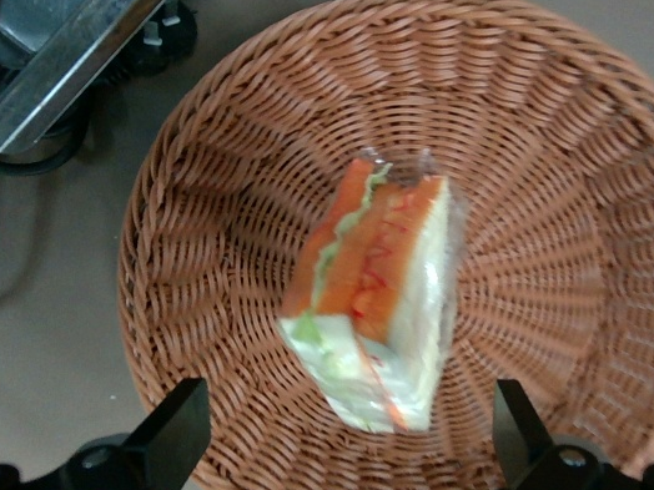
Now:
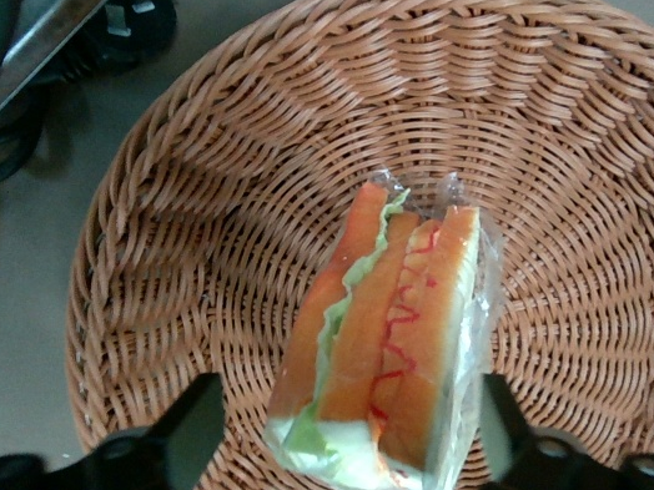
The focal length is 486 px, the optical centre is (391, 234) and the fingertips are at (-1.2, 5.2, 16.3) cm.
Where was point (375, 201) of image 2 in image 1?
[361, 173]
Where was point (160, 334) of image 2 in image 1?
[190, 289]
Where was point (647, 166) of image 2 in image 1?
[588, 141]
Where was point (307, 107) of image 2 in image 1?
[306, 99]
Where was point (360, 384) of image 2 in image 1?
[344, 295]
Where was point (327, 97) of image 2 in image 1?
[322, 90]
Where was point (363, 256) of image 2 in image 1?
[351, 212]
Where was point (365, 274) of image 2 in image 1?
[352, 226]
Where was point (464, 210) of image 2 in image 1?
[434, 178]
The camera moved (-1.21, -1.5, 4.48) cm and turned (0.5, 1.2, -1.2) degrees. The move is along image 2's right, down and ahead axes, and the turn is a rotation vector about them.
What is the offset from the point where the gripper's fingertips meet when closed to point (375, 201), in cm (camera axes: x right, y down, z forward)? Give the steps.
Match in image 1: (361, 173)
Lens distortion: small
Without the rotation = (361, 173) rotated by (-0.5, -1.2, 1.2) degrees = (352, 176)
Parallax in y = 176 - 201 = -25 px
Pixels from centre = 176 - 234 = -58 px
Depth = (focal length * move down - pixels from centre * move ahead) / parallax = (486 * (-1.5) - (-58) * 4.48) / (-25) = (-729 - (-259.84)) / (-25) = -469.16 / (-25) = 18.8 cm
Right of the camera = (x - centre x) * depth / focal length = (375 - 391) * 18.8 / 486 = -0.6 cm
Down from the camera = (y - centre y) * depth / focal length = (201 - 234) * 18.8 / 486 = -1.3 cm
Offset = (right, down, depth) - fingertips = (-0.6, -1.3, 18.8) - (-1.2, 5.2, 16.3) = (0.6, -6.5, 2.5) cm
Is that point where the fingertips would close? no
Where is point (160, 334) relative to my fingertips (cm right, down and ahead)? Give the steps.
Match in image 1: (190, 289)
Lens distortion: small
Without the rotation = (190, 289) rotated by (-0.5, -1.2, 1.2) degrees = (177, 289)
Parallax in y = 289 - 334 = -45 px
Pixels from centre = 289 - 234 = 55 px
Depth = (focal length * move down - pixels from centre * move ahead) / parallax = (486 * (-1.5) - 55 * 4.48) / (-45) = (-729 - 246.4) / (-45) = -975.4 / (-45) = 21.7 cm
Right of the camera = (x - centre x) * depth / focal length = (160 - 391) * 21.7 / 486 = -10.3 cm
Down from the camera = (y - centre y) * depth / focal length = (334 - 234) * 21.7 / 486 = 4.5 cm
Offset = (right, down, depth) - fingertips = (-10.3, 4.5, 21.7) - (-1.2, 5.2, 16.3) = (-9.1, -0.7, 5.4) cm
Is that point where the fingertips would close? no
